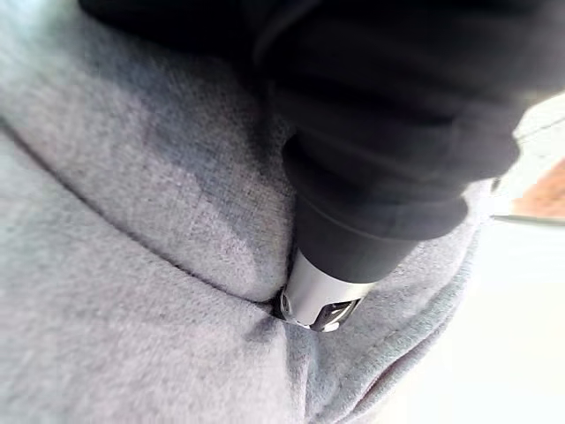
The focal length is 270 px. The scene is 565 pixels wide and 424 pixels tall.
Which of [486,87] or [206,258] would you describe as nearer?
[486,87]

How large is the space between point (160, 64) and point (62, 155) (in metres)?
0.032

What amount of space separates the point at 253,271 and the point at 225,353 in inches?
0.91

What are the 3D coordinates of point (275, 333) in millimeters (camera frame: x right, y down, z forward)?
(-5, 39, 91)

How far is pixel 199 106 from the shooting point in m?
0.064

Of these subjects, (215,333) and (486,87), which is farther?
(215,333)

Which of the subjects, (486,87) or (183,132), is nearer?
(486,87)

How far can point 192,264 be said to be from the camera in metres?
0.066

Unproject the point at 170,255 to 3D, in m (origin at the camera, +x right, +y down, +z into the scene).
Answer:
(-0.029, 0.009, 0.066)

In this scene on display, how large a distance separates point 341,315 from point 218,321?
1.42 inches

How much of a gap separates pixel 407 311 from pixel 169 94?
0.323 ft

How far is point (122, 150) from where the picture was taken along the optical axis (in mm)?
65

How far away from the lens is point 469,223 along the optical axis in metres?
0.070

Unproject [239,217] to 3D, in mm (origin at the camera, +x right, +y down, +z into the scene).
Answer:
(-12, 0, 65)

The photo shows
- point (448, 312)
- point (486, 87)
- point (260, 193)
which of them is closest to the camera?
point (486, 87)

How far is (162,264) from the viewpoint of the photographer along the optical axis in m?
0.065

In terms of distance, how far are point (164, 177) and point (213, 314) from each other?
0.037 metres

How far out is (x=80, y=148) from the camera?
0.063 meters

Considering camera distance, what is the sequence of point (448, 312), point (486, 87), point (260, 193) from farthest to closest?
point (448, 312) → point (260, 193) → point (486, 87)

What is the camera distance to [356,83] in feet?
0.158

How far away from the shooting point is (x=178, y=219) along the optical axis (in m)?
0.066

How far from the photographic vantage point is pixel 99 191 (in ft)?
0.220

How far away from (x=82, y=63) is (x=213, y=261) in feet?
0.176
